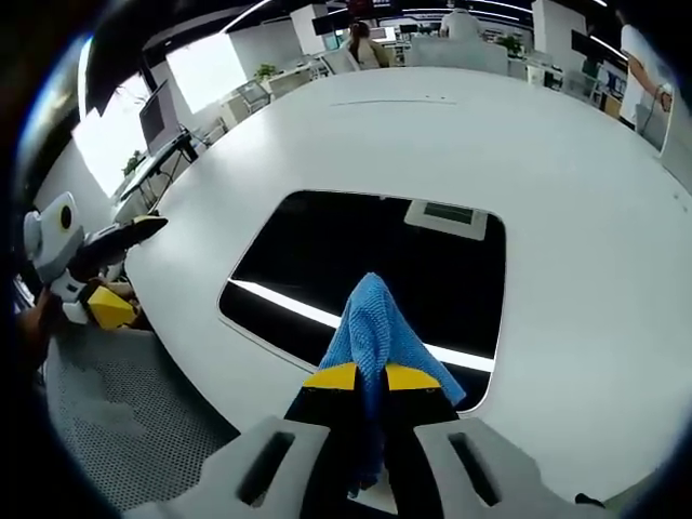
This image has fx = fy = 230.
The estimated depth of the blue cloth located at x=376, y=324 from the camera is 4.1 inches.
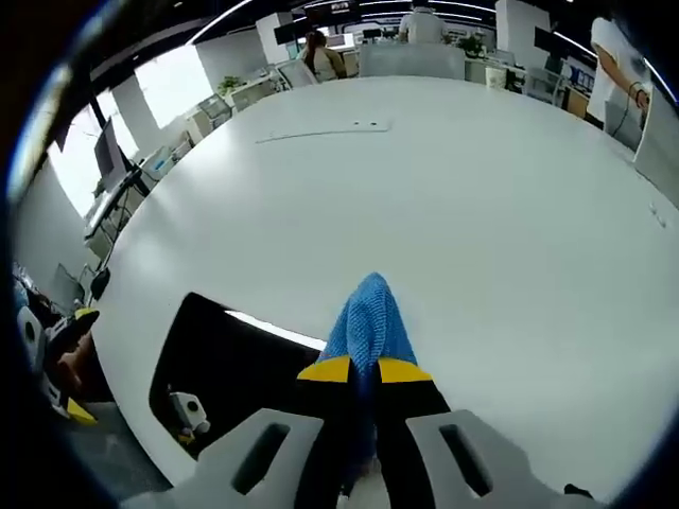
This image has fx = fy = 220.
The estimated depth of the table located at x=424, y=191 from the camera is 9.1 inches.
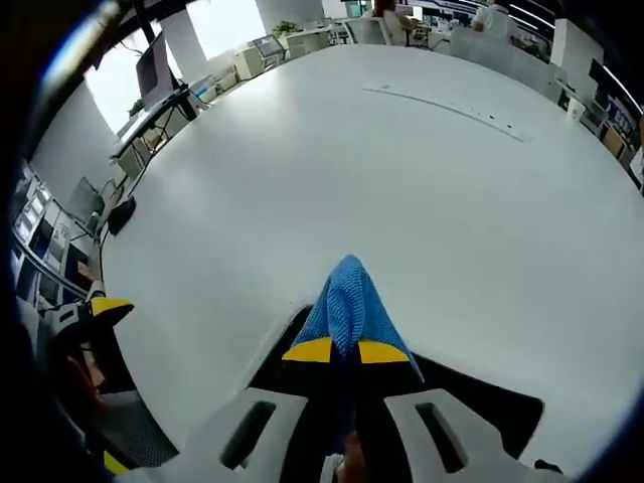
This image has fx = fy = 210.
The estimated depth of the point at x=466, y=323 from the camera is 4.8 inches.
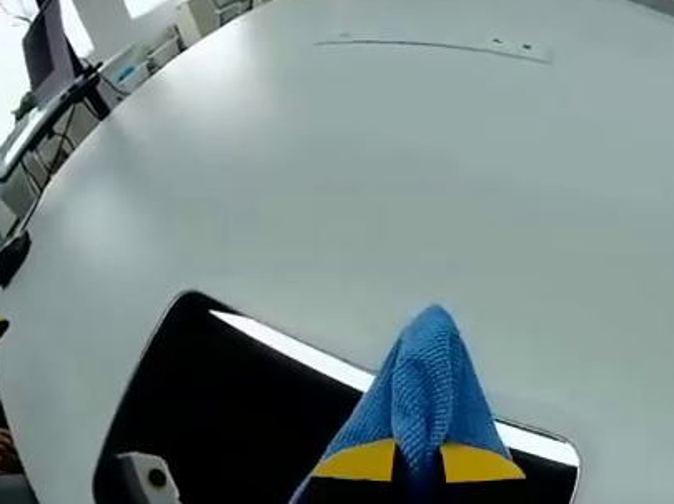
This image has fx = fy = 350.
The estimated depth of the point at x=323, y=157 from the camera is 9.6 inches.
